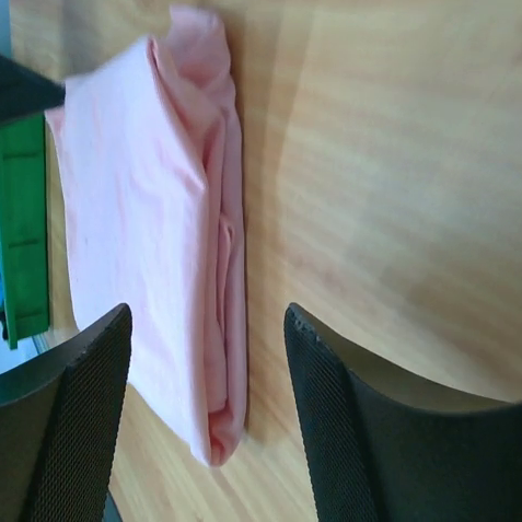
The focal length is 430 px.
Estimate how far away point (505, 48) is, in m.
0.108
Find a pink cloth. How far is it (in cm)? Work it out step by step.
Position in the image: (147, 128)
Endpoints: (133, 46), (186, 441)
Span in pixels = sqrt((186 - 133)^2 + (441 - 46)^2) = 399 px
Physical span: about 20.8 cm
Distance from the camera = focal length * physical span / span in pixels = 430 * 20.8 / 399 = 22.4 cm
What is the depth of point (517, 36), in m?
0.105
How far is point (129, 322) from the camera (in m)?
0.145
